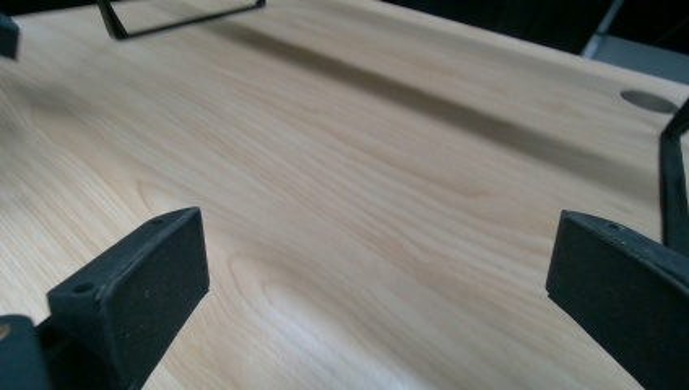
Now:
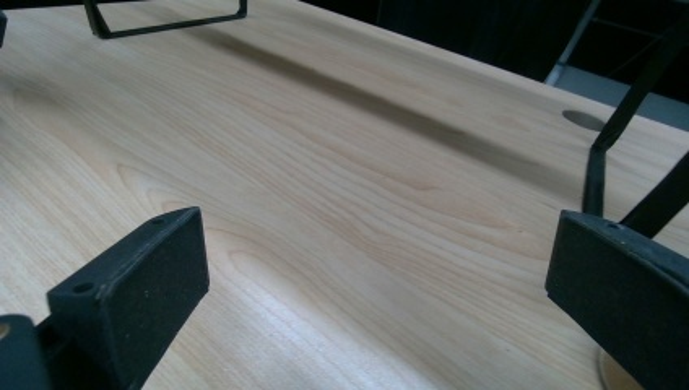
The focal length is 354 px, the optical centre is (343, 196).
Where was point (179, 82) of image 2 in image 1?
[199, 83]
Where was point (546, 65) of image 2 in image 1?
[583, 36]
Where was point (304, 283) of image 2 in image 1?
[348, 319]
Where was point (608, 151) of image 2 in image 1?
[682, 138]
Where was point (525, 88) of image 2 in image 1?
[573, 67]
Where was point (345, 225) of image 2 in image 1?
[389, 243]
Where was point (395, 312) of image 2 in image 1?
[456, 353]
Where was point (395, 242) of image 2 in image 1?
[448, 263]
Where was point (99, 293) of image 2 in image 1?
on the gripper
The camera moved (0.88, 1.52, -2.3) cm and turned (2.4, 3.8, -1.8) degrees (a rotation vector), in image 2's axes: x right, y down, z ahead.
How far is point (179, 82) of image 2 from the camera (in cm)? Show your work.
Same point in image 1: (199, 83)
Lens distortion: small
With the camera's turn undone = (199, 83) rotated by (-2.4, -3.8, 1.8) degrees = (176, 91)
Parallax in y = 91 − 82 = 9 px, too small to triangulate
Depth ≈ 30.0 cm
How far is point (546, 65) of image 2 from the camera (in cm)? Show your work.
Same point in image 1: (583, 36)
Lens distortion: small
With the camera's turn undone = (583, 36) rotated by (-2.4, -3.8, 1.8) degrees = (551, 66)
Parallax in x = 551 − 546 = 5 px, too small to triangulate
Depth ≈ 175.8 cm
